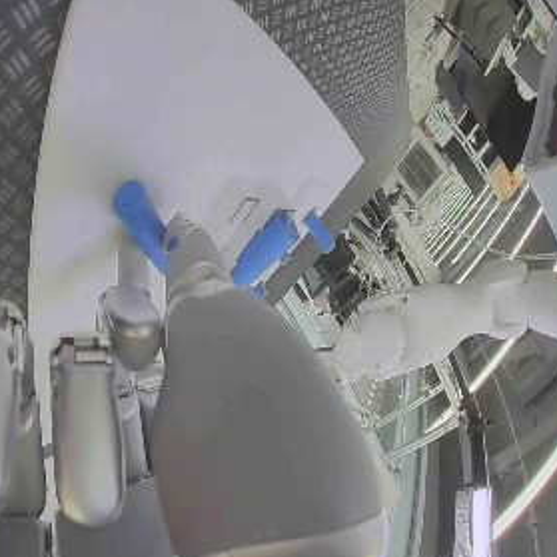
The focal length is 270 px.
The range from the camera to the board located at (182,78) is 8.8cm.
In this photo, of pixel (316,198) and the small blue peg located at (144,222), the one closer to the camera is the small blue peg located at (144,222).
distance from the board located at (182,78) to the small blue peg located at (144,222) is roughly 5.0cm
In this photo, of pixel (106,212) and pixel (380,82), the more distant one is pixel (380,82).
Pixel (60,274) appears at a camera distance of 9.6cm.
